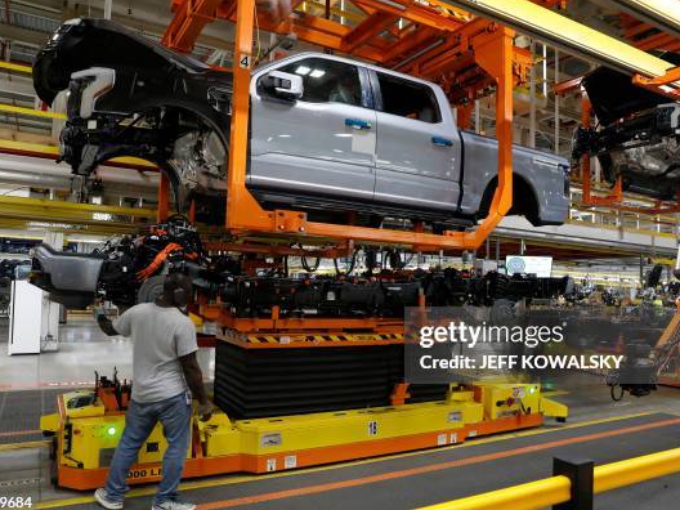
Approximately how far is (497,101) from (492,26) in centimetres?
67

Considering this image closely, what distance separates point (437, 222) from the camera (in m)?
4.95

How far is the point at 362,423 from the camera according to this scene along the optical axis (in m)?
4.42

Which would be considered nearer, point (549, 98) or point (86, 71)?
point (86, 71)

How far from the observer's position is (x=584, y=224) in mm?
9131

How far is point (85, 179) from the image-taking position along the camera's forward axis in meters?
5.17

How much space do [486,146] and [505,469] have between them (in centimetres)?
304

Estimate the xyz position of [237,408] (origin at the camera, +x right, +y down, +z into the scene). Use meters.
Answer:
(-0.87, 1.31, 4.28)

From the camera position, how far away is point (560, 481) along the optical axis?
1.29 metres

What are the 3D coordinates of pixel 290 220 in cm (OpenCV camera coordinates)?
(-38, -26, 383)

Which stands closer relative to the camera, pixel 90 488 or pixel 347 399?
pixel 90 488

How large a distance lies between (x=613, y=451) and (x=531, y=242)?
16.6ft

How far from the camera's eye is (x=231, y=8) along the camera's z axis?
4.58 m

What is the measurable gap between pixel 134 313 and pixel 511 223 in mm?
6103

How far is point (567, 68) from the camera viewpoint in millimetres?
11755

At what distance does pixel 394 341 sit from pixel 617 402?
4375 millimetres

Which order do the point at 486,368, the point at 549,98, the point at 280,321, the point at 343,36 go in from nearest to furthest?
the point at 280,321
the point at 343,36
the point at 486,368
the point at 549,98

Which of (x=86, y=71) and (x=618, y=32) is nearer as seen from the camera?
(x=86, y=71)

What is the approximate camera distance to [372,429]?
4.48 metres

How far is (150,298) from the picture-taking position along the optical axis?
390 cm

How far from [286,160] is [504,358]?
473cm

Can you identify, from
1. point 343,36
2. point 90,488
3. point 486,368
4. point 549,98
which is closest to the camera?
point 90,488

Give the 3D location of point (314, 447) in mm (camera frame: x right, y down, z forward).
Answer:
(-210, 1600, 4200)
